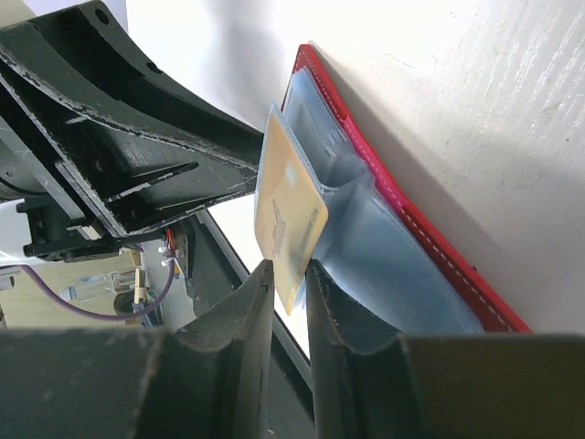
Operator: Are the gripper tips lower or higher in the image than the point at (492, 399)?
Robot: The gripper tips are higher in the image.
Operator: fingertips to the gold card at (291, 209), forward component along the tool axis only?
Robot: The fingertips would come level with the gold card at (291, 209) after a forward move of 1.4cm.
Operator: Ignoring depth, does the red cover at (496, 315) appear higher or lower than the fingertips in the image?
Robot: In the image, the red cover at (496, 315) appears lower than the fingertips.
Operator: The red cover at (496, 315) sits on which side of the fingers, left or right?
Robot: With the gripper as reference, the red cover at (496, 315) sits to the right.
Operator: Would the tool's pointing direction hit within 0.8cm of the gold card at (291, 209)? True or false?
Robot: False
